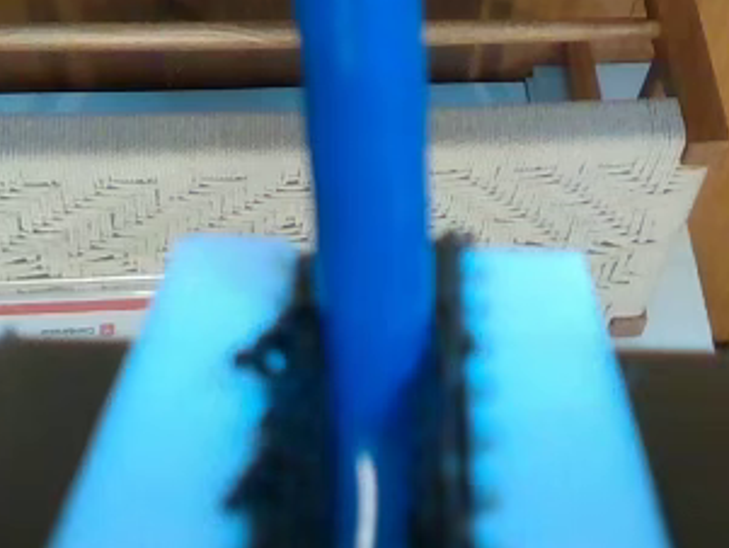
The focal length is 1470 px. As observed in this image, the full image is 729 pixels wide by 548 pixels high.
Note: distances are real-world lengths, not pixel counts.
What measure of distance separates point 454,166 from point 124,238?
0.351 meters

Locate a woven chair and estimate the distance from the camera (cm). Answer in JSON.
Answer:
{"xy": [253, 183], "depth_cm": 147.0}

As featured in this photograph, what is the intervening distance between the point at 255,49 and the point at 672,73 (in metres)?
0.470

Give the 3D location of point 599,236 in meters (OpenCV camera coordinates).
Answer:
(0.268, -0.043, 1.672)

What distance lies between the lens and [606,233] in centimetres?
166.8

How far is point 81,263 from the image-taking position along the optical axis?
1.562 metres

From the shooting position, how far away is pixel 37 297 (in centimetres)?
161.6

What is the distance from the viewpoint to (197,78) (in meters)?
1.768

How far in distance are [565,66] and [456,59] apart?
0.438 ft

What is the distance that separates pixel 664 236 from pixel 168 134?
591 mm

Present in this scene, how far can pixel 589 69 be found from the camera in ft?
5.675

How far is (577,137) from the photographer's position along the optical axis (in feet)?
5.026

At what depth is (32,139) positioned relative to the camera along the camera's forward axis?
1.417 meters

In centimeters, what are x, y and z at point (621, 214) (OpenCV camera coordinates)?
(28.6, -6.6, 163.6)

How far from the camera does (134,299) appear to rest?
162.8cm
